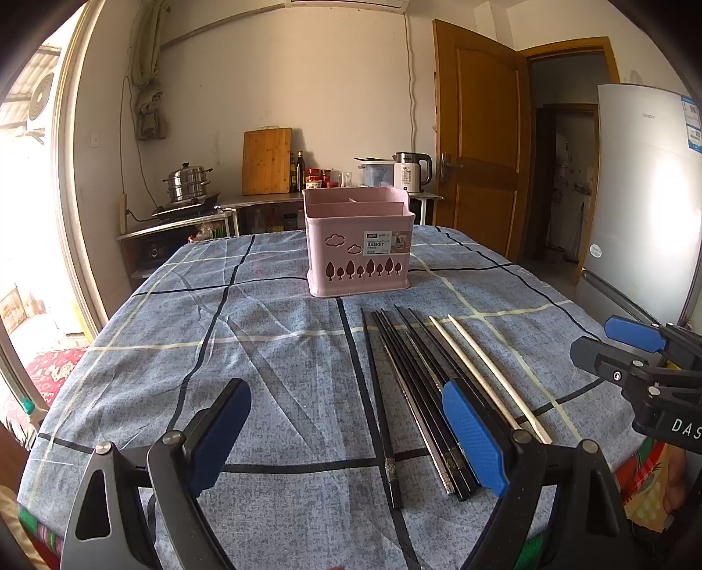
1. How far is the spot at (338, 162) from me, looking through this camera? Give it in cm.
160.1 cm
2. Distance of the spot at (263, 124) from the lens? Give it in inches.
54.9 in
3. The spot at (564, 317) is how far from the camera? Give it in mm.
309 mm
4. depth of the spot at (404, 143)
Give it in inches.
62.7 in
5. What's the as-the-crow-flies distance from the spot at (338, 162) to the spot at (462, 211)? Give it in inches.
34.0 in
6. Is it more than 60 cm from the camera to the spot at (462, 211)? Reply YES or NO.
YES
